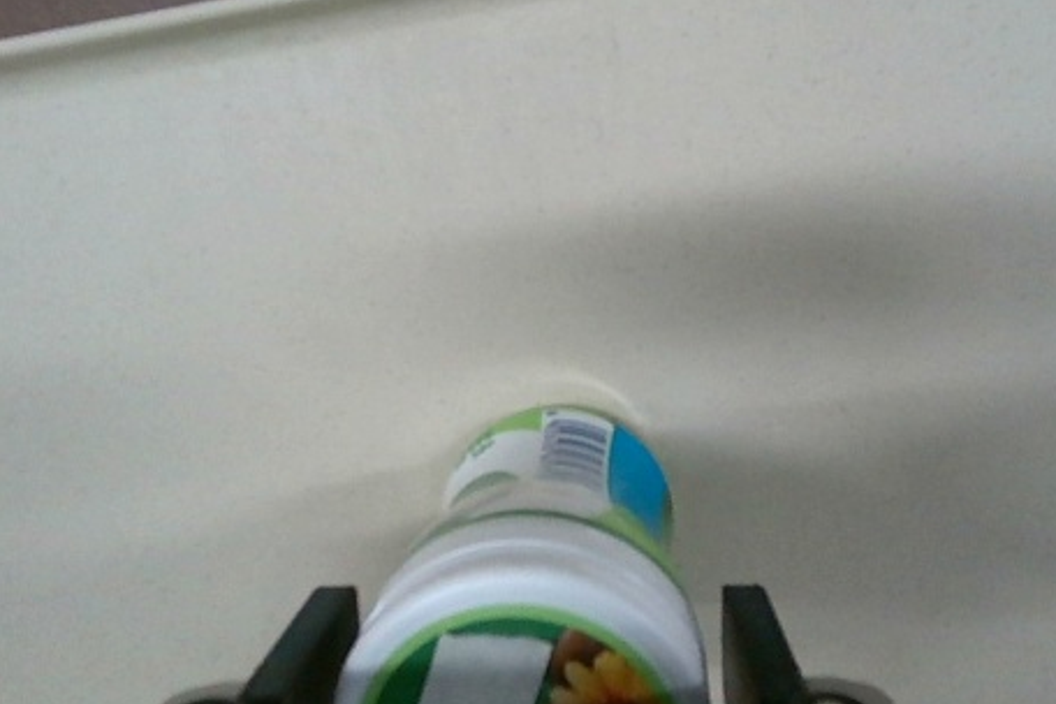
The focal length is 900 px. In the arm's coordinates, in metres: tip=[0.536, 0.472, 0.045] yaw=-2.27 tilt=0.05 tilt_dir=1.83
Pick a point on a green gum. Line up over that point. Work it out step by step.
Green gum: at (533, 642)
Where the gripper would land: (542, 613)
Gap right in the image ≈ 0.003 m
Gap up in the image ≈ 0.014 m (measured in the arm's xy plane; from this camera angle, the point appears below the landing spot)
Image right, in the arm's axes = (cos(yaw), sin(yaw)) = (cos(-2.27), sin(-2.27)) = (-0.644, -0.765)
Image up, in the arm's axes = (-sin(yaw), cos(yaw)) = (0.765, -0.644)
Move = gap right × image right + gap up × image up = 0.003 × (-0.644, -0.765) + 0.014 × (0.765, -0.644) = (0.009, -0.011) m
New position = tip + move = (0.536, 0.472) + (0.009, -0.011) = (0.545, 0.461) m
Distance to move = √(0.009² + (-0.011)²) = 0.014 m
Lined up before moving (within 0.02 m)? 0.014 < 0.02, so yes
